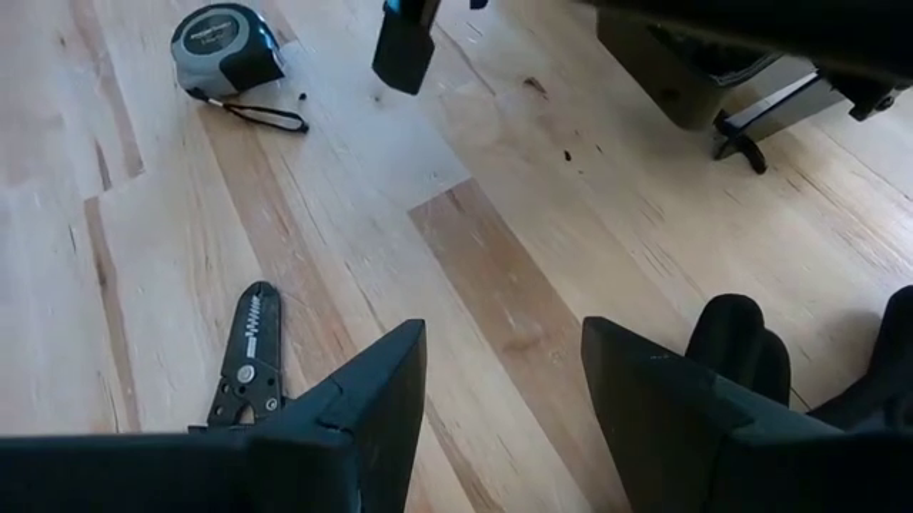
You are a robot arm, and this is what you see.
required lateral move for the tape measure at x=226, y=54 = left
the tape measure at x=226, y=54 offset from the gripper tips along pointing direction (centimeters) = 22
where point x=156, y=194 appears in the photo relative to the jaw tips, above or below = above
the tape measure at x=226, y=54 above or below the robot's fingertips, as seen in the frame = above
